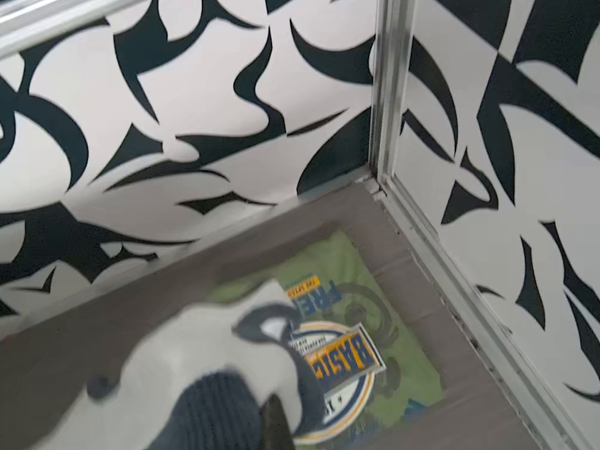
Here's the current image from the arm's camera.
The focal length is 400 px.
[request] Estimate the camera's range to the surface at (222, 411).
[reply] 8.2 cm
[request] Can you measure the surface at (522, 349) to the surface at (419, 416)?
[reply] 15.5 cm
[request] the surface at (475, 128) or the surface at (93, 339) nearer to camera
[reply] The surface at (475, 128)
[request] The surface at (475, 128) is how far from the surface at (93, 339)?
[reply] 59.9 cm
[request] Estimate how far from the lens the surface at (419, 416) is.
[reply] 52.0 cm
